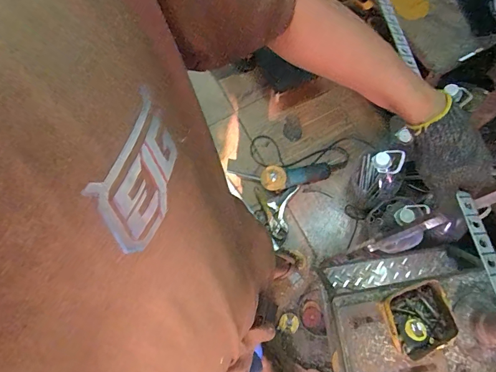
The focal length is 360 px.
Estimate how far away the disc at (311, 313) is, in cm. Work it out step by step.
Edges: (311, 300), (311, 329)
Physical size ≈ 10.0 cm
Size in the image = 329 - 300 = 29 px
Depth = focal length · physical size / size in the image = 360 · 10.0 / 29 = 124.1 cm
